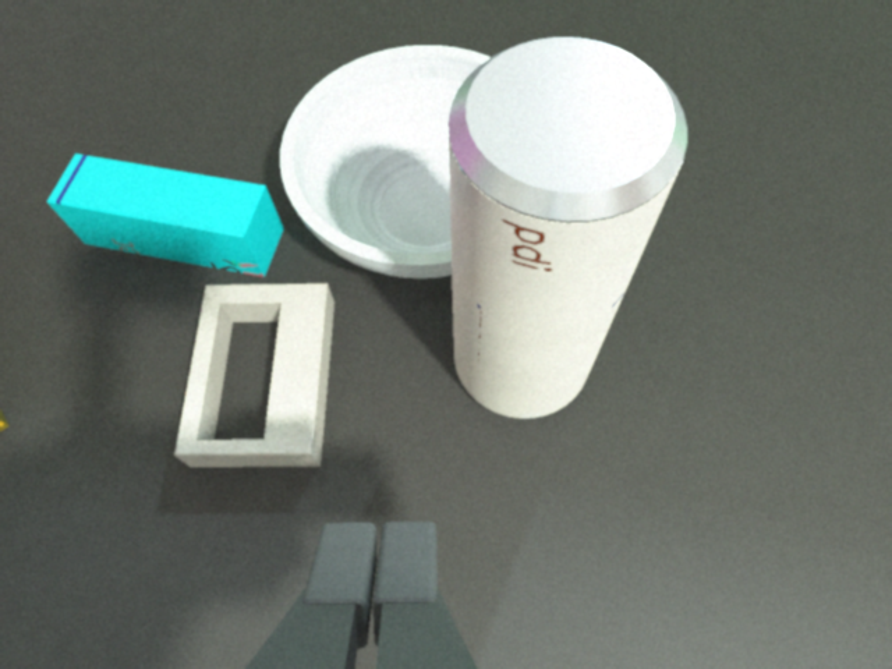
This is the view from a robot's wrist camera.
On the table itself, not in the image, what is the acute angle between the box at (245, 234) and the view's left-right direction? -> 13 degrees.
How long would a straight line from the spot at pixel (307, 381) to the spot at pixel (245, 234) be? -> 64 mm.
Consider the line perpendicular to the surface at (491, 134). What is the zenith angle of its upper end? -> 0 degrees.
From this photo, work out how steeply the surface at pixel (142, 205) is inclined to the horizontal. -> 0 degrees.
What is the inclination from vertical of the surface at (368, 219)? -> 55 degrees.
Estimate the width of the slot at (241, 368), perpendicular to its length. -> 24 mm.
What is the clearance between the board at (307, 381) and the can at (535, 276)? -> 51 mm.
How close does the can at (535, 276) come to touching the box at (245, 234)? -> 88 mm.
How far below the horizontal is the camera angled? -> 64 degrees.
